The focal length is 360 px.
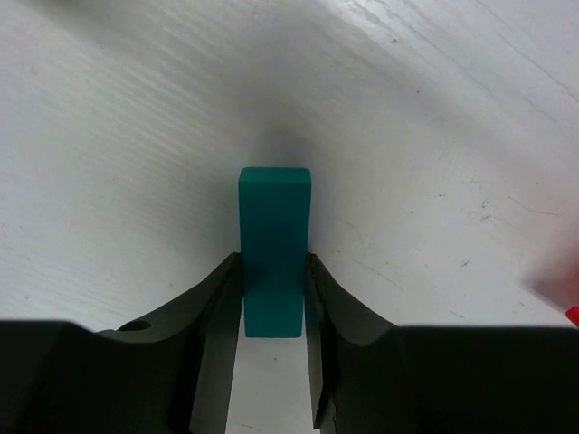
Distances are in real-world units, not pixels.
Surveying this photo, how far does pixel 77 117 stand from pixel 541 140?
0.545ft

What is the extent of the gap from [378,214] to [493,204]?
0.151 ft

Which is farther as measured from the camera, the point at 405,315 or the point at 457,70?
the point at 405,315

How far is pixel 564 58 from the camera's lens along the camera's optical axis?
0.114 metres

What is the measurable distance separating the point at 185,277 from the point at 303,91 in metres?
0.093

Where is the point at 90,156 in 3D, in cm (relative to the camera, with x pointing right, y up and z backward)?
(-7.3, 2.4, -12.9)

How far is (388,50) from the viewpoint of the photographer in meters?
0.113

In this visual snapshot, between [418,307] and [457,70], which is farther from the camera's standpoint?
[418,307]

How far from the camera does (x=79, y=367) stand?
0.032 m

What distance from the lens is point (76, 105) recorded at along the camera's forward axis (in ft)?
0.393

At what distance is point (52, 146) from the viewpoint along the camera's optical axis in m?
0.127

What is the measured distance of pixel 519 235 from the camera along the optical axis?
14.8 centimetres

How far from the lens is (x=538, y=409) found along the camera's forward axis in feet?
0.099

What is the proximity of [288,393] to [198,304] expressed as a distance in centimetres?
13.4

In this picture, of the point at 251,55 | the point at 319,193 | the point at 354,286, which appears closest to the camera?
the point at 251,55

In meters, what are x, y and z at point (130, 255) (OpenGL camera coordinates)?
(-0.068, -0.014, -0.151)

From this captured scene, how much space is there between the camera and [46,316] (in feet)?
0.551

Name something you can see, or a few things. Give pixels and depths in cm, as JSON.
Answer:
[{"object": "table", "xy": [109, 136], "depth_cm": 12.5}]
